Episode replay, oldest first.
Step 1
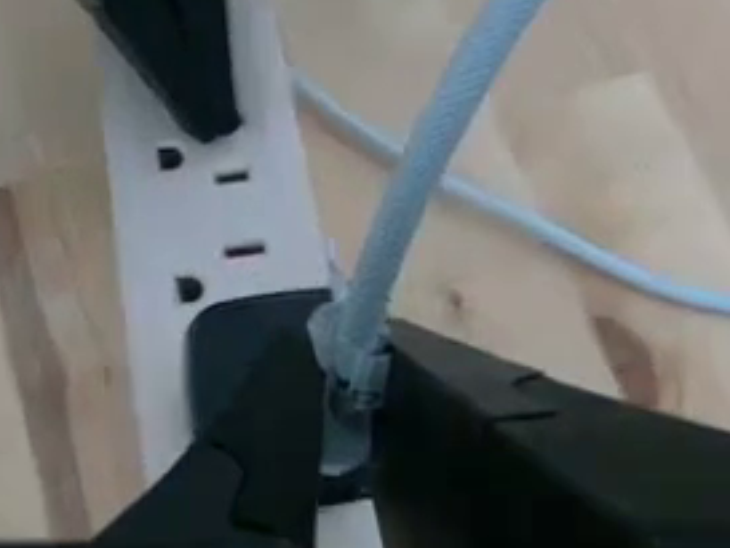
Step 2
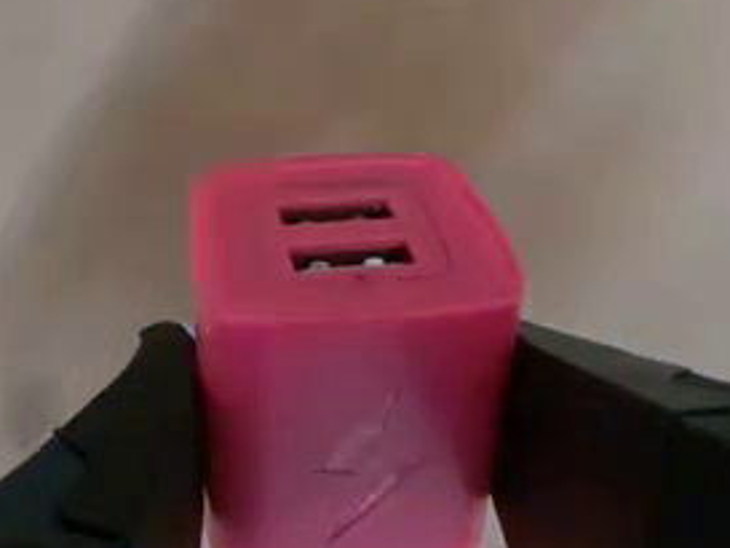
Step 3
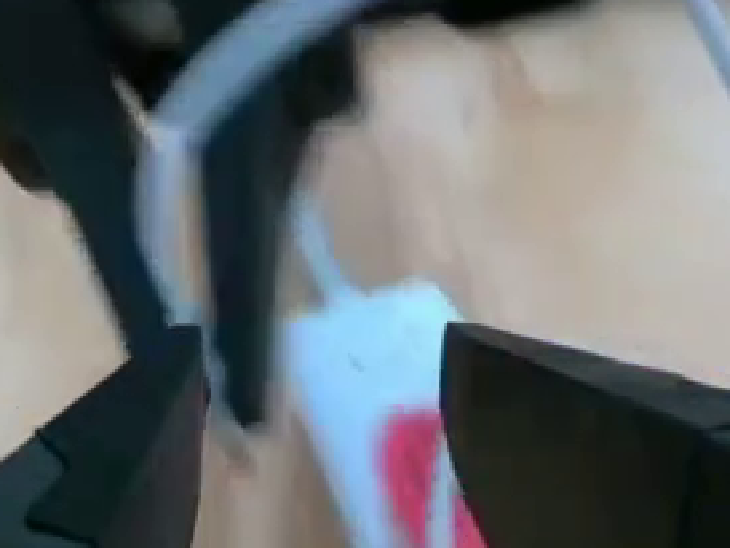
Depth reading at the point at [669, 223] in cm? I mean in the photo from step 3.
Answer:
about 32.9 cm
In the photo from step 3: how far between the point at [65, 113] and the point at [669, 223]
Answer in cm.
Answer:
about 24.0 cm
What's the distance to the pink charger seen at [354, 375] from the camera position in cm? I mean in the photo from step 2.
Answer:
about 8.6 cm
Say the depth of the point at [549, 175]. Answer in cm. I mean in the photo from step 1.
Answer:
about 22.8 cm
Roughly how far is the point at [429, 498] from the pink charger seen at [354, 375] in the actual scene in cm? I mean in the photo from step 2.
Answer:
about 1.8 cm
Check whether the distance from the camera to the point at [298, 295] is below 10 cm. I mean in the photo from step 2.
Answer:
yes
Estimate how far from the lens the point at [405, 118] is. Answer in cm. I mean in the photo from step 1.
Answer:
about 22.4 cm
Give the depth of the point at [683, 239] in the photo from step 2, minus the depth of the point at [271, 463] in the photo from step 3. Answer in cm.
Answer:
-12.2 cm
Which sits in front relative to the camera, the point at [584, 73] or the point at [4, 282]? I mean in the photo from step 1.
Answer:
the point at [4, 282]
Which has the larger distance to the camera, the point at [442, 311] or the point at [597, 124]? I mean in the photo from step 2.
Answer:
the point at [597, 124]
